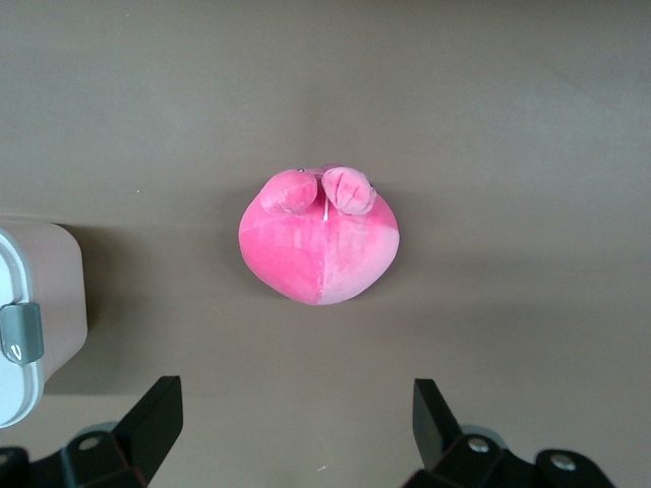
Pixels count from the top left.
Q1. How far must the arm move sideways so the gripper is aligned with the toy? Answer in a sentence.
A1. My estimate is 4 mm to the right.

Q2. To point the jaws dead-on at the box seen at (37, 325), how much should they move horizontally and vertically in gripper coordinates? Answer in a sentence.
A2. Move the gripper 300 mm to the left and 56 mm down.

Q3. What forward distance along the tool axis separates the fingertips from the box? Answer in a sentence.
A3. I'd say 254 mm.

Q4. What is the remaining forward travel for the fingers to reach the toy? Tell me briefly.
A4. Still 248 mm.

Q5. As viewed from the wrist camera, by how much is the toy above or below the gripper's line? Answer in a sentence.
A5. Move 36 mm up.

